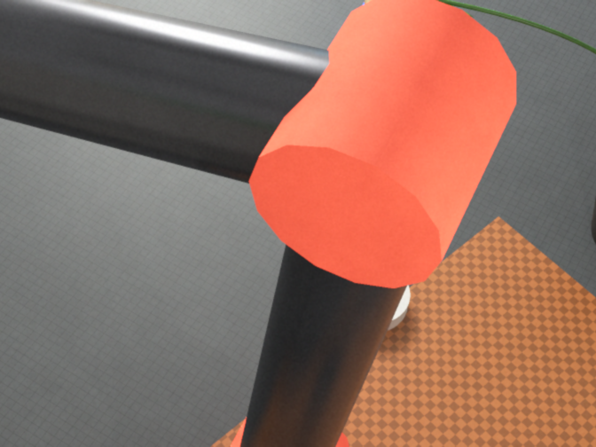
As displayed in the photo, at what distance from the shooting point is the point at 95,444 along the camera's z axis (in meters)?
0.978

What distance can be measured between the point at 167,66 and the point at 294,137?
0.082m

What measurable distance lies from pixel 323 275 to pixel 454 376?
55.5 centimetres

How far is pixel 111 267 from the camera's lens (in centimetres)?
108.8

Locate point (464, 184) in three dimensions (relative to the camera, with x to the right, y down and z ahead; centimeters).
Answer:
(6.8, -1.6, 43.3)

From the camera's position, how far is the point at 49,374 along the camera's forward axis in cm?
101.6

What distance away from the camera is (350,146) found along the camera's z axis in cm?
40.7

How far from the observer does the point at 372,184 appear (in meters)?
0.412

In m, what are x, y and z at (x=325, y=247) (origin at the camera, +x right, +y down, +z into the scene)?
(0.012, 0.010, 0.461)

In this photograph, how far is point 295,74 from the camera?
45.0 centimetres

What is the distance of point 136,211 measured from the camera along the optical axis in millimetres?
1129

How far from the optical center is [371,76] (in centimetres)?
42.8

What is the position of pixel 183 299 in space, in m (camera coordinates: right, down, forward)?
(-0.116, 0.077, 1.070)

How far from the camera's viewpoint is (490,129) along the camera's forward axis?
0.449 meters
